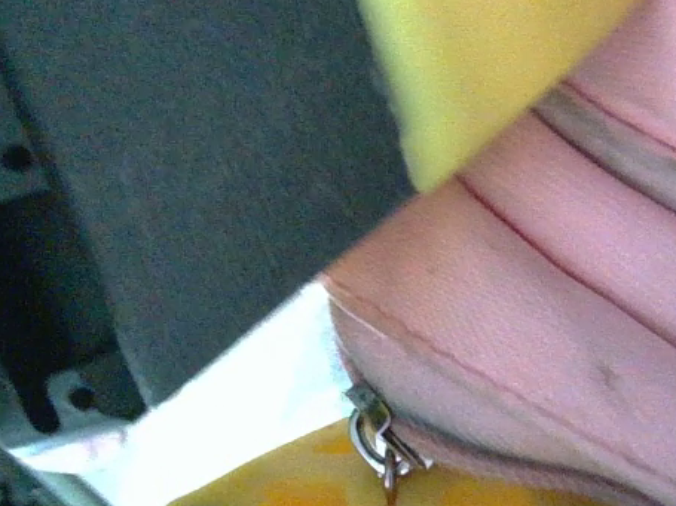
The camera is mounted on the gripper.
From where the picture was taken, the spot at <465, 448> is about 72 mm away.
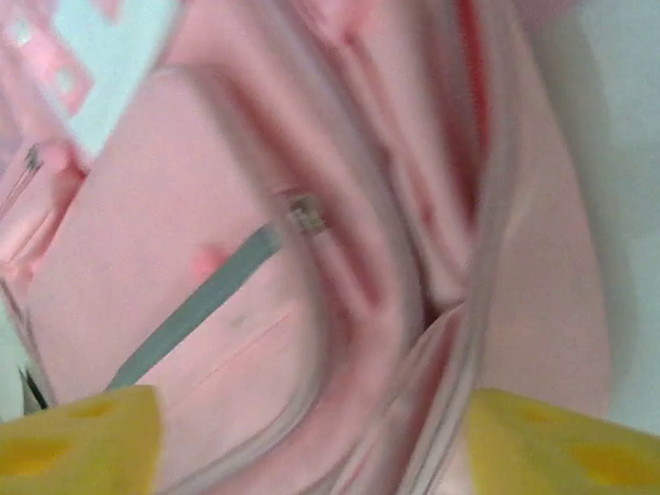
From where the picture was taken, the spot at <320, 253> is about 149 mm away.
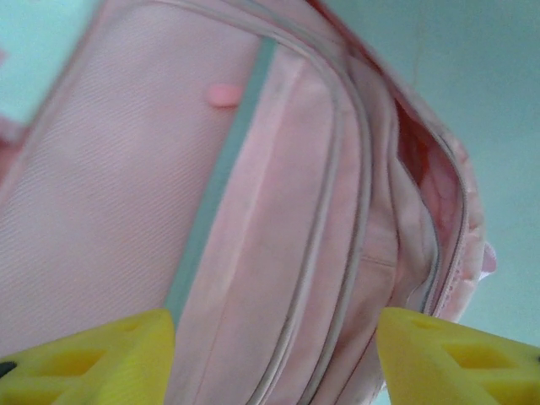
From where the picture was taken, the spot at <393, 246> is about 186 mm away.
